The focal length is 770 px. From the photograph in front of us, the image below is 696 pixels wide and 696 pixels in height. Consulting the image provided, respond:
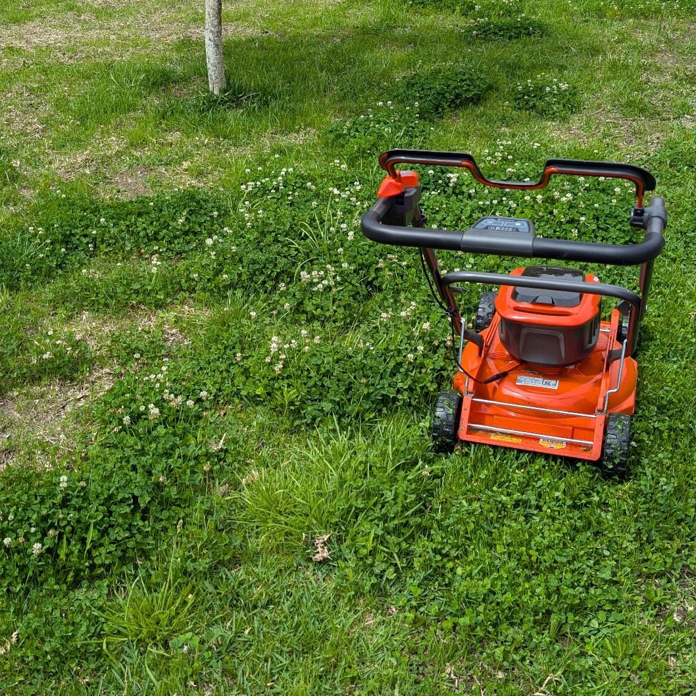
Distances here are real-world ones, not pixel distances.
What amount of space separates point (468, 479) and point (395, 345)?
1.00 metres

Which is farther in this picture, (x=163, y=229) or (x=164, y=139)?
(x=164, y=139)

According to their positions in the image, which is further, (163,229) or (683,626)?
(163,229)

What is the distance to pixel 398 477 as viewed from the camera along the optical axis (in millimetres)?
3627

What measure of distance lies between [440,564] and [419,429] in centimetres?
78

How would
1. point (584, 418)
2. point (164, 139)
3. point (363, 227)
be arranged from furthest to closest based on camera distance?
point (164, 139) > point (584, 418) > point (363, 227)

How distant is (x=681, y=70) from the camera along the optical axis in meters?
8.56

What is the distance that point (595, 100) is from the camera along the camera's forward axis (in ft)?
25.8

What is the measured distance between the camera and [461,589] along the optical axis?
10.4 ft

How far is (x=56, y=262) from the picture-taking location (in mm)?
5464

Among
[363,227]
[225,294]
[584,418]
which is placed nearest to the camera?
[363,227]

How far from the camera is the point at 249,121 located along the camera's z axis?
7.47 metres

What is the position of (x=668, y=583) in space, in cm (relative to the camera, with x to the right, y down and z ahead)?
(130, 96, 321)

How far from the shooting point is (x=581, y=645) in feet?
9.85

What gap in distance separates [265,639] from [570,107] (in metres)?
6.31

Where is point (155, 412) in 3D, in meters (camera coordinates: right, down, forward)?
(-1.01, 0.34, 4.02)

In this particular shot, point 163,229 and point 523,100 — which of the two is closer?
point 163,229

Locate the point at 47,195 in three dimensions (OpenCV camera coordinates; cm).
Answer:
(-250, -127, 635)

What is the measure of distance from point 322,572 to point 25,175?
5082 mm

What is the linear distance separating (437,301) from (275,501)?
4.71 ft

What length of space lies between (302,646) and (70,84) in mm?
7698

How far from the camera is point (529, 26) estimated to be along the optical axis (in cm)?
954

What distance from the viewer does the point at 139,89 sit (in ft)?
27.3
